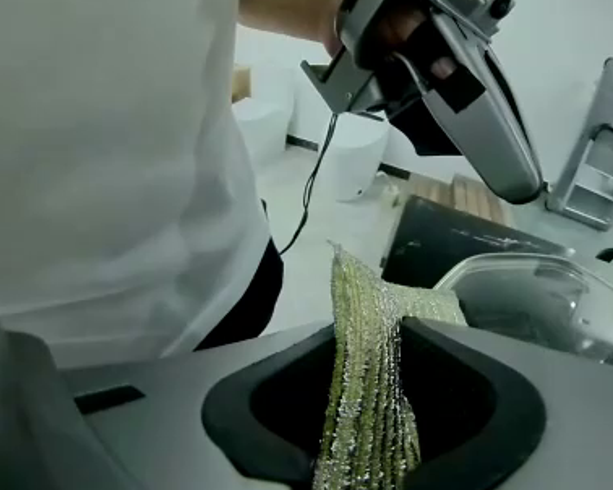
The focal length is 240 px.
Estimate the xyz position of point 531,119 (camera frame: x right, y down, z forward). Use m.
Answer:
(1.460, -0.807, 1.028)

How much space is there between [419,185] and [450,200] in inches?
10.70

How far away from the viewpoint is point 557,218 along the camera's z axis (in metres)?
1.107

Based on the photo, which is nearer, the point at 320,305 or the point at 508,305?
the point at 508,305

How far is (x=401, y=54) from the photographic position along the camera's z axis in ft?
0.324

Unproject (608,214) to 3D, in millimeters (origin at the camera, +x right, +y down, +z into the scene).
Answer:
(2070, -90, 880)

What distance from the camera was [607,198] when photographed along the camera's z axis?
839mm

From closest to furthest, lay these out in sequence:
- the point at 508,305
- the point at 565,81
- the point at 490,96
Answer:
the point at 490,96 → the point at 508,305 → the point at 565,81

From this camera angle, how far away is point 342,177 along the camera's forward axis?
4.843 ft

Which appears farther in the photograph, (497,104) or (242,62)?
(242,62)

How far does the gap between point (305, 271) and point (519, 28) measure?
6.458 ft

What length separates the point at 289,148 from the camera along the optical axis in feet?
6.919

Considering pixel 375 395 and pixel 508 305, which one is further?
pixel 508 305

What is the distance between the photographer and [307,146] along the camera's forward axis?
2069 millimetres

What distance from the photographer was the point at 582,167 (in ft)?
2.807

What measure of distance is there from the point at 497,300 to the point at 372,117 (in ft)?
5.501

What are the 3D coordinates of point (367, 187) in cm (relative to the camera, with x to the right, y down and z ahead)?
(41.1, -39.6, 163.5)

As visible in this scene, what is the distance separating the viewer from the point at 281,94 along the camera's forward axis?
179.4 centimetres

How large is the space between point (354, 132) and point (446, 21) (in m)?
1.483

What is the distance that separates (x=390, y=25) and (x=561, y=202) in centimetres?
187.8

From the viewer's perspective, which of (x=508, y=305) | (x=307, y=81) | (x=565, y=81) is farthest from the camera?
(x=307, y=81)

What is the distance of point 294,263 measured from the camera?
133.9 centimetres

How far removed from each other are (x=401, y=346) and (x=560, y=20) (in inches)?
78.54
